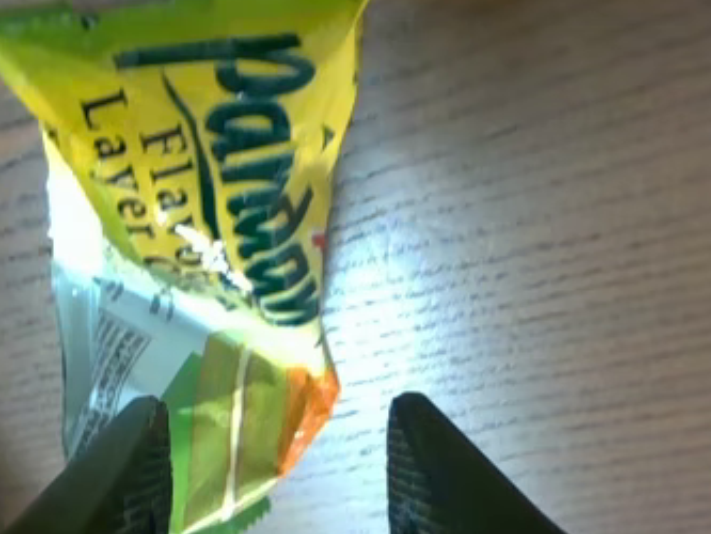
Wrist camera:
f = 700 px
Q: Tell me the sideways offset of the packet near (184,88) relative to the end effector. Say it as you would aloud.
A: left one centimetre
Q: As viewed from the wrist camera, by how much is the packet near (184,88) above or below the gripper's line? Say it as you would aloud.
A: up five centimetres
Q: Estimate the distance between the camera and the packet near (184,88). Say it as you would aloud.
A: eight centimetres
